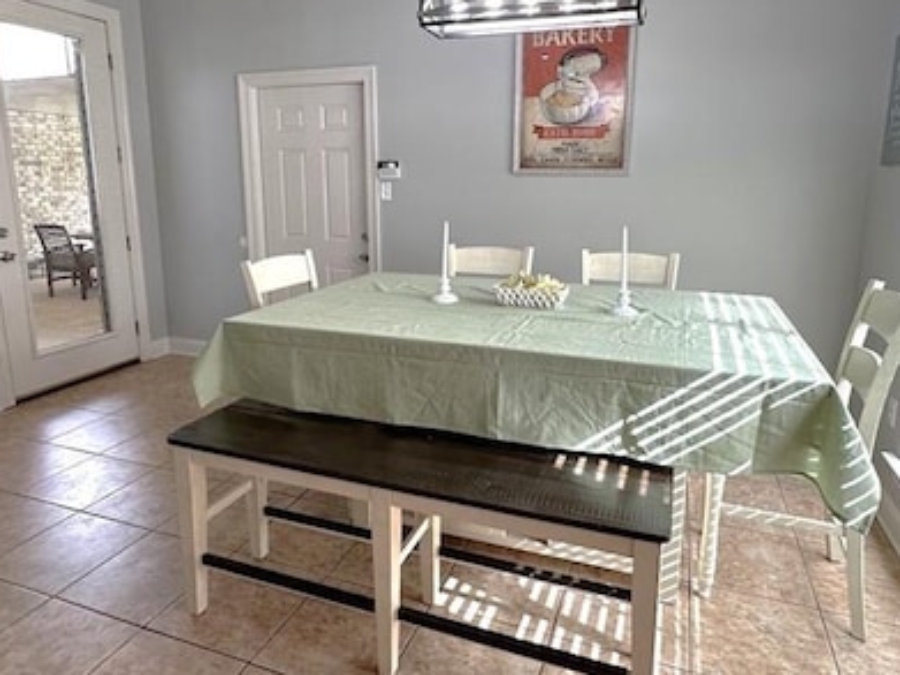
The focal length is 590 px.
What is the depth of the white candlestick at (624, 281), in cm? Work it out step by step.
Edge pixels: (629, 228), (619, 317)
True span ≈ 30.5 cm
Span in the image = sqrt((629 - 619)^2 + (317 - 228)^2) = 90 px
Distance = focal length * true span / span in the image = 590 * 30.5 / 90 = 199.9 cm
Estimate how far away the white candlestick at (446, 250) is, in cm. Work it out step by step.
Edge pixels: (449, 223), (438, 304)
True span ≈ 31.2 cm
Span in the image = sqrt((449 - 438)^2 + (304 - 223)^2) = 82 px
Distance = focal length * true span / span in the image = 590 * 31.2 / 82 = 224.5 cm
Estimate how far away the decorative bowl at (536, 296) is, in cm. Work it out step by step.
Edge pixels: (494, 294), (569, 294)
True span ≈ 26.7 cm
Span in the image = 569 - 494 = 75 px
Distance = focal length * true span / span in the image = 590 * 26.7 / 75 = 210.0 cm
